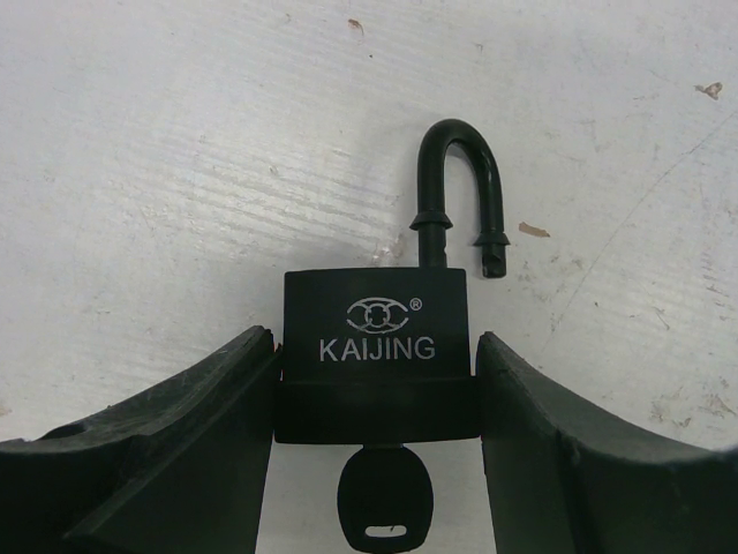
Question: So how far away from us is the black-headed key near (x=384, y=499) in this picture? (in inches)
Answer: About 5.3 in.

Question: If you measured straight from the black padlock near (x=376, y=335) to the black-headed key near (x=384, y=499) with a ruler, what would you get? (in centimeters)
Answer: Roughly 4.5 cm in a straight line.

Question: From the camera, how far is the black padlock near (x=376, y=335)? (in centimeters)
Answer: Somewhere near 13.5 cm.

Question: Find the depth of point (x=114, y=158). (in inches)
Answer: It's 6.7 in away.

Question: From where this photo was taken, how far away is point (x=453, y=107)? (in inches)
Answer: Around 7.1 in.

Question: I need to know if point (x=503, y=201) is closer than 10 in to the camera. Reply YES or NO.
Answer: YES.

